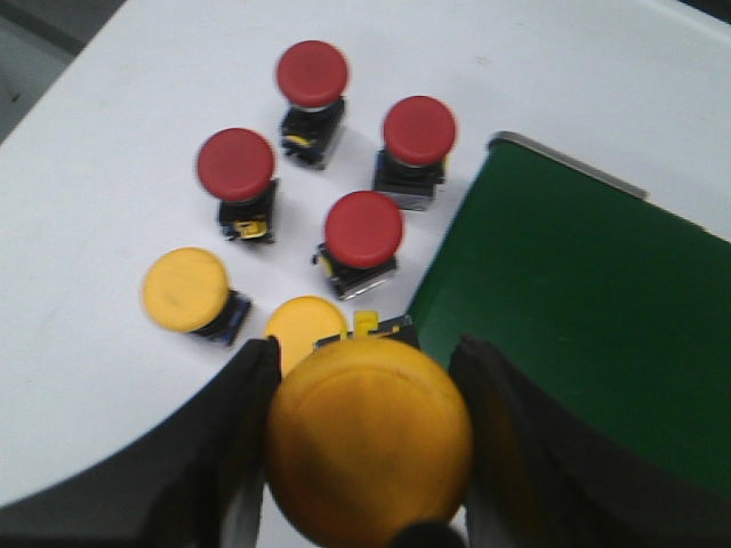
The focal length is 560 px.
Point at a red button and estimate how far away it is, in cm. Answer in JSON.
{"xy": [363, 225], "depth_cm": 26.1}
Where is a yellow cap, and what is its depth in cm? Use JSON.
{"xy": [186, 284], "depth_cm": 25.0}
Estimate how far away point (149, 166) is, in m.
0.346
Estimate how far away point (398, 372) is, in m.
0.103
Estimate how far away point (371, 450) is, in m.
0.100
